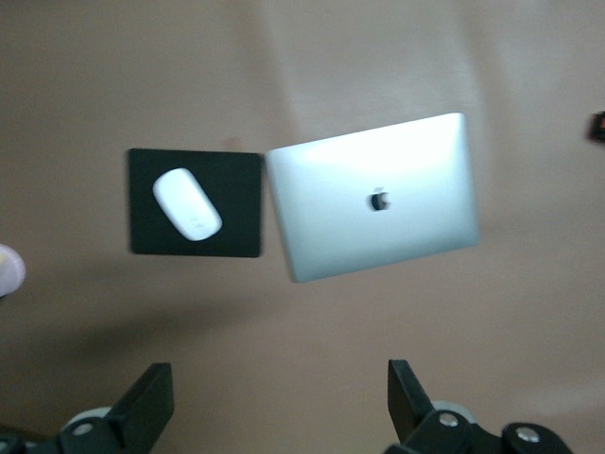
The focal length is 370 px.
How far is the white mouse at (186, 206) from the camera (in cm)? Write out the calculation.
Real span ~ 11.3 cm
Endpoints: (164, 173), (207, 237)
Span in pixels = sqrt((207 - 164)**2 + (237 - 173)**2) = 77 px
Distance = focal length * real span / span in pixels = 370 * 11.3 / 77 = 54.3 cm
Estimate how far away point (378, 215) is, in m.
0.57
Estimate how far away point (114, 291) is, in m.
0.57
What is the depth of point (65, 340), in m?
0.58
